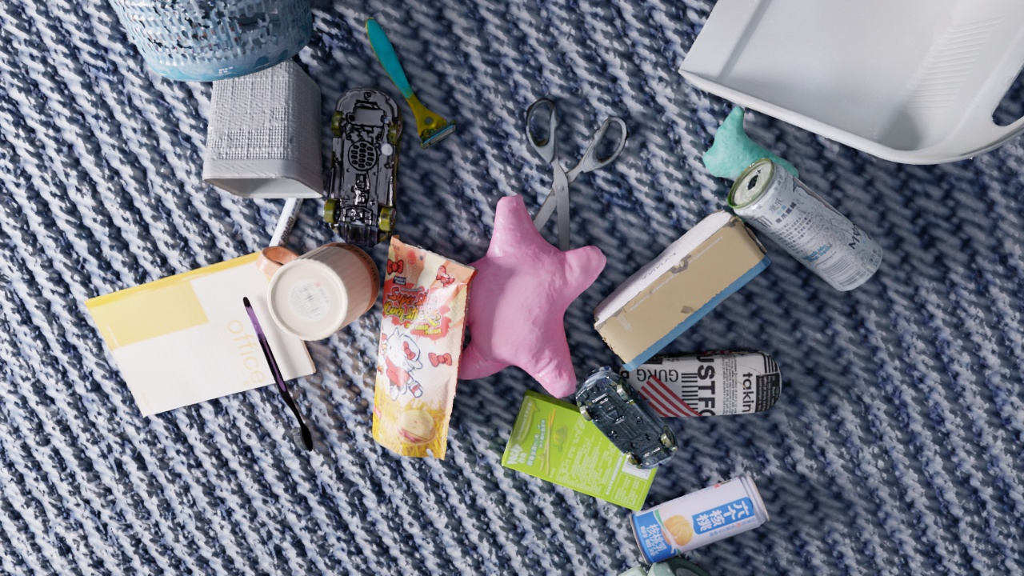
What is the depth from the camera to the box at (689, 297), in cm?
70.7
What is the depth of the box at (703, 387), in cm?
74.0
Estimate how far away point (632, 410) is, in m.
0.713
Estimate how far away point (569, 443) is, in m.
0.763
